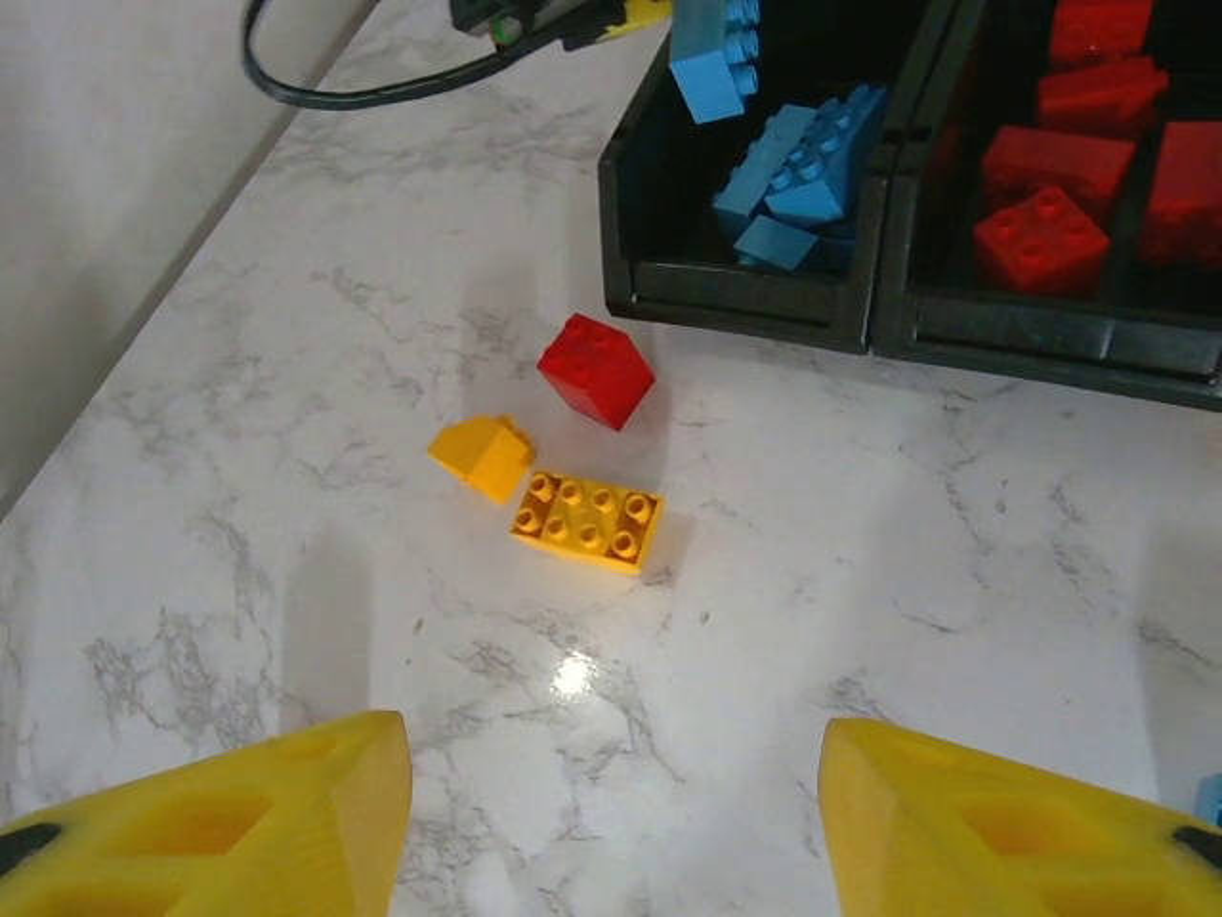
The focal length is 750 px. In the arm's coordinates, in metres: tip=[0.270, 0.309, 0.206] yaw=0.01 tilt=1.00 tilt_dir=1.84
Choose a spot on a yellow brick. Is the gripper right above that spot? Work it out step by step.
Yellow brick: pixel (575, 516)
Spot straight below the gripper: (835, 843)
Gap right in the picture ≈ -0.086 m
Gap up in the picture ≈ 0.123 m
Picture right, in the arm's axes = (cos(yaw), sin(yaw)) = (cos(0.01), sin(0.01)) = (1.000, 0.010)
Picture up, in the arm's axes = (-sin(yaw), cos(yaw)) = (-0.010, 1.000)
Move = gap right · picture right + gap up · picture up = -0.086 · (1.000, 0.010) + 0.123 · (-0.010, 1.000) = (-0.087, 0.122) m
Target = tip + move = (0.270, 0.309) + (-0.087, 0.122) = (0.183, 0.431) m
Length of the move = √((-0.087)² + 0.122²) = 0.150 m
Lined up (within 0.02 m)? 0.150 ≥ 0.02, so no
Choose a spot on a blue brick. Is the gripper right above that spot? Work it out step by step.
Blue brick: pixel (715, 42)
Spot straight below the gripper: (835, 843)
Gap right in the picture ≈ 0.012 m, ignoring height (the point only appears left of the landing spot because of the viewpoint)
Gap up in the picture ≈ 0.237 m
Picture right, in the arm's axes = (cos(yaw), sin(yaw)) = (cos(0.01), sin(0.01)) = (1.000, 0.010)
Picture up, in the arm's axes = (-sin(yaw), cos(yaw)) = (-0.010, 1.000)
Move = gap right · picture right + gap up · picture up = 0.012 · (1.000, 0.010) + 0.237 · (-0.010, 1.000) = (0.010, 0.237) m
Target = tip + move = (0.270, 0.309) + (0.010, 0.237) = (0.280, 0.546) m
Length of the move = √(0.010² + 0.237²) = 0.237 m
Lined up (within 0.02 m)? 0.237 ≥ 0.02, so no
